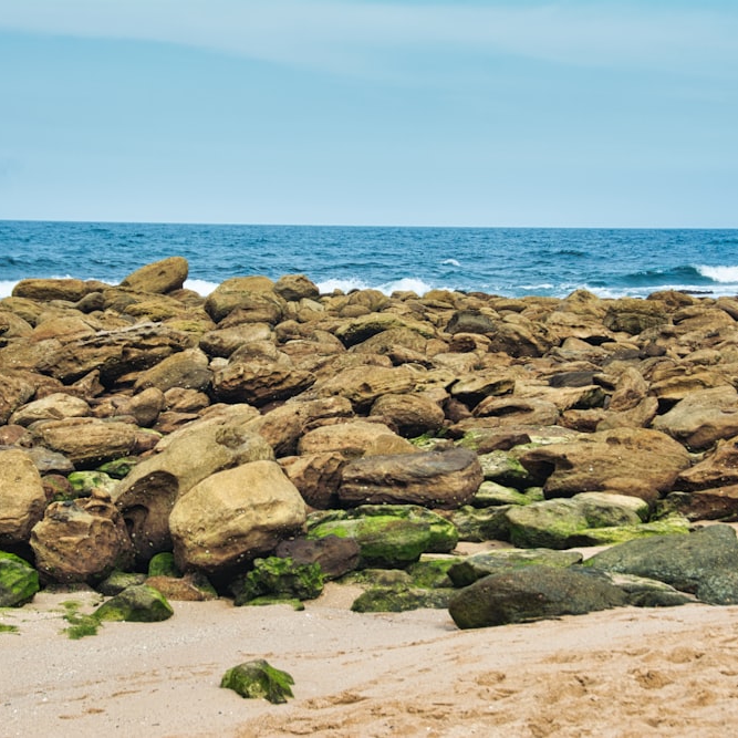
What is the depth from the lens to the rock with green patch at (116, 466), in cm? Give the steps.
Edges: (97, 471), (139, 457)
Real span across the line of sight ≈ 39.5 cm
Span in pixels = √((139 − 97)² + (471 − 457)²) = 44 px
Focal length ≈ 920 px
Depth = focal length × real span / span in pixels = 920 × 39.5 / 44 = 825.9 cm
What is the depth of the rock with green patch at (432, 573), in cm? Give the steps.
Edges: (405, 569), (460, 560)
Real span across the line of sight ≈ 38.1 cm
Span in pixels = √((460 − 405)² + (569 − 560)²) = 56 px
Depth = focal length × real span / span in pixels = 920 × 38.1 / 56 = 625.9 cm
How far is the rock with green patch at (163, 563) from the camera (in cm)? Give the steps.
Edges: (147, 572), (180, 572)
Real span across the line of sight ≈ 23.4 cm
Span in pixels = 180 − 147 = 33 px
Depth = focal length × real span / span in pixels = 920 × 23.4 / 33 = 652.4 cm
